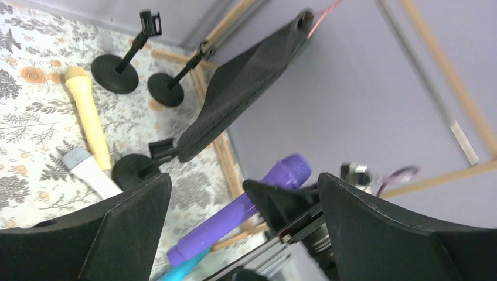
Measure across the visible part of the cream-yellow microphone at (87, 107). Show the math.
Physical size ≈ 23.3 cm
Endpoints: (72, 67), (111, 168)
Size in pixels = sqrt((111 - 72)^2 + (168 - 67)^2) = 108 px
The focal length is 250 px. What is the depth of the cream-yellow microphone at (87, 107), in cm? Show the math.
Depth = focal length * physical size / size in pixels = 250 * 23.3 / 108 = 53.9 cm
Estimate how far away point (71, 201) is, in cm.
46.9
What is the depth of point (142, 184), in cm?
11.9
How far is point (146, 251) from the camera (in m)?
0.11
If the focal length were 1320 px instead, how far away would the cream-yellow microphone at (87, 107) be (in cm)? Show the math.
Depth = focal length * physical size / size in pixels = 1320 * 23.3 / 108 = 284.8 cm
